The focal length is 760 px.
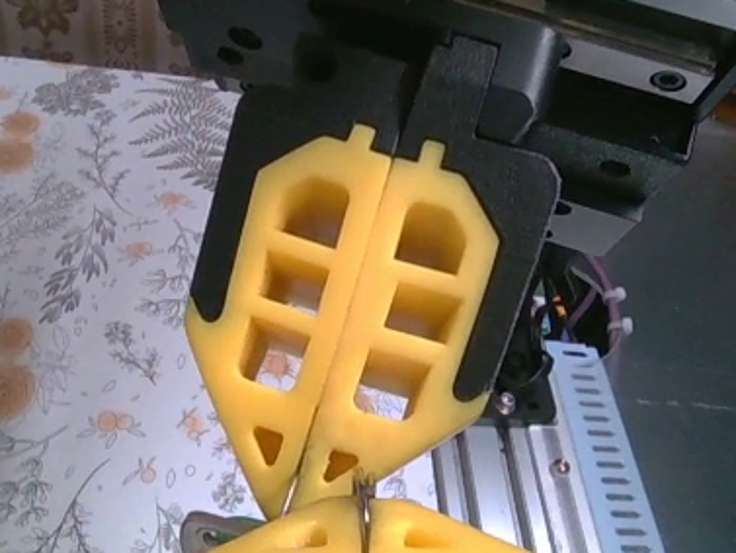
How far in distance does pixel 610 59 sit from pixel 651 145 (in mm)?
22

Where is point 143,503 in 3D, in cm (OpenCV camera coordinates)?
(-12.1, 12.2, 40.8)

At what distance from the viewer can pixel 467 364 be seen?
117mm

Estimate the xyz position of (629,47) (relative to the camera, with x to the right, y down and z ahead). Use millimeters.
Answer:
(43, -38, 125)

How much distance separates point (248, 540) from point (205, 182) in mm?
532

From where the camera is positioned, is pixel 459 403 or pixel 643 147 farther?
pixel 643 147

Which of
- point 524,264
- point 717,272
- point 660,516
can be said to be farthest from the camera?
point 717,272

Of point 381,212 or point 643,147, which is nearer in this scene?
point 381,212

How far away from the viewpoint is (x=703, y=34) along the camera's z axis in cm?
12.3

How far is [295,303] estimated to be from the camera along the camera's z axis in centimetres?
13.3

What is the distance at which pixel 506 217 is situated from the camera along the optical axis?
0.116 metres

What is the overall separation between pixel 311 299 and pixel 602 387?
433 mm

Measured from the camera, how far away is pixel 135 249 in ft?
1.739

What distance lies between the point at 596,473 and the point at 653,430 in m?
0.059

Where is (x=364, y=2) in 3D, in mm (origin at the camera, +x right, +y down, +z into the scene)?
(-1, -43, 118)

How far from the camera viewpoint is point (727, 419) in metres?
0.521

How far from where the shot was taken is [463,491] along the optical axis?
45.1 centimetres

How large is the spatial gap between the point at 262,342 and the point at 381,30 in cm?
5.5

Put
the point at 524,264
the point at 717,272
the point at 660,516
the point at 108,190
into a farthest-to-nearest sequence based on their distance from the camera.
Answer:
the point at 717,272 > the point at 108,190 > the point at 660,516 > the point at 524,264

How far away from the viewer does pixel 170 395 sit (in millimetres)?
456

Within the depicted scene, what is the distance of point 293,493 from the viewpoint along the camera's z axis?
121mm

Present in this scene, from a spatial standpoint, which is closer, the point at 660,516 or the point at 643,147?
the point at 643,147

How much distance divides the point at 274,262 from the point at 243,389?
0.81 inches
